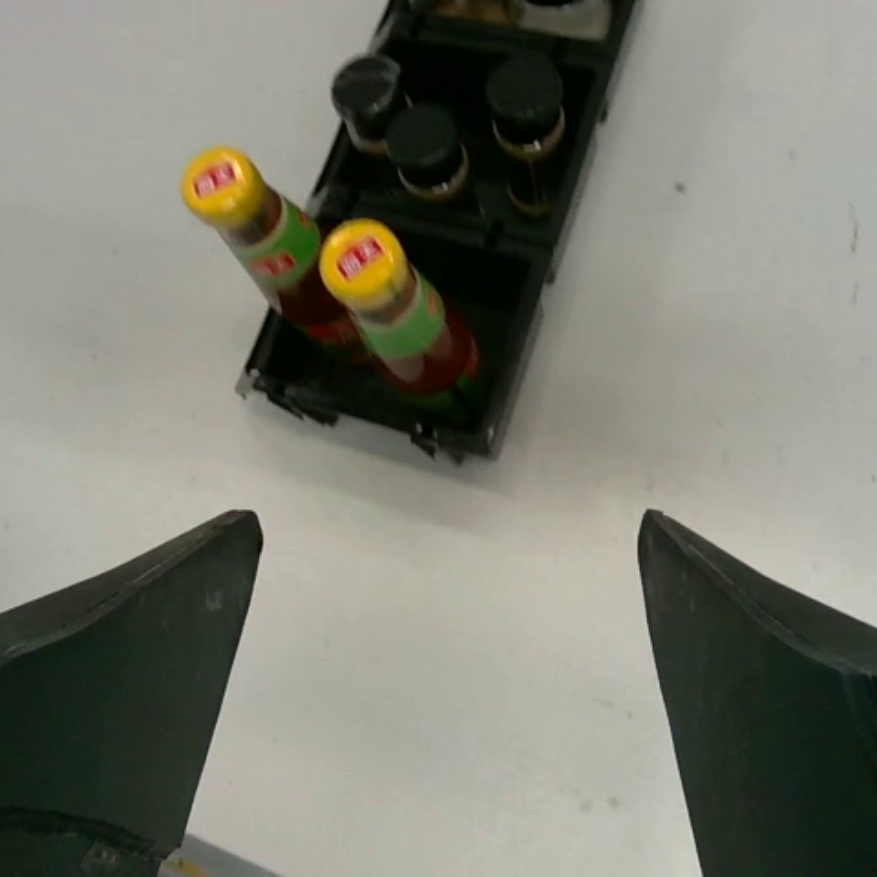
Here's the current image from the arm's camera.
Question: How wide does the hand have to open to take the short black-capped jar at pixel (x=369, y=99)? Report lengths in inches.
Answer: 1.5

Question: What's the camera depth reading for the long black tray at pixel (x=490, y=256)? Report lengths in inches.
Answer: 15.7

Question: What distance is the short black-capped jar at pixel (x=369, y=99) from the camera at? Report lengths in inches.
Answer: 15.3

